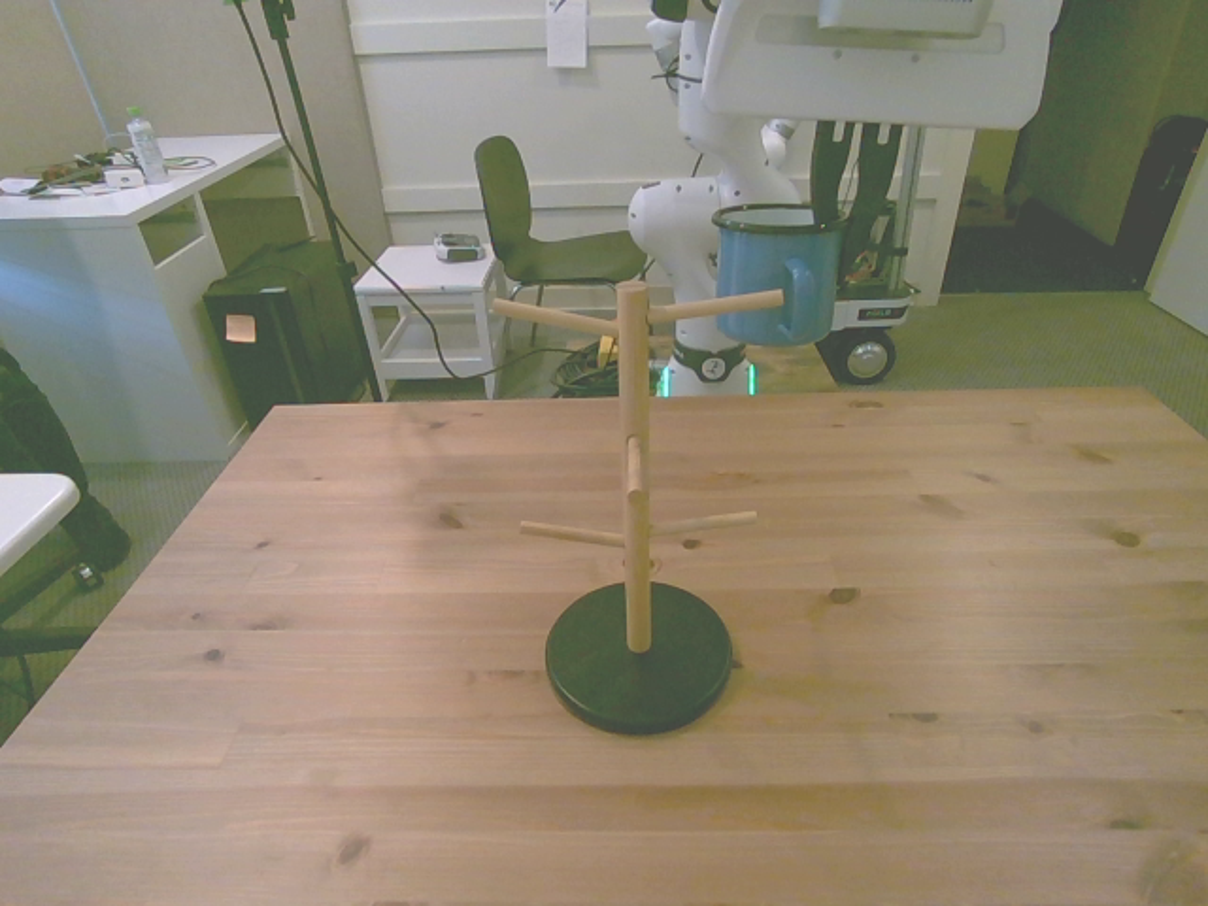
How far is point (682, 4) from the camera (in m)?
0.81
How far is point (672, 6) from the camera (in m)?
0.82
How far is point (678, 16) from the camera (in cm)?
83.3
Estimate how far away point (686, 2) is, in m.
0.81
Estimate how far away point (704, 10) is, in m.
0.82
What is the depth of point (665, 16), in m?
0.84
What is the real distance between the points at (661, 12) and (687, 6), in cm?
3.1
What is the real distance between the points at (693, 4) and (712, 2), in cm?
2.1
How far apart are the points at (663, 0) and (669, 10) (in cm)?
1.4
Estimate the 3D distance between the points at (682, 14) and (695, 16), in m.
0.02
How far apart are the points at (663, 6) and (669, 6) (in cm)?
0.7
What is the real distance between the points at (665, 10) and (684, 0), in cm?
2.5
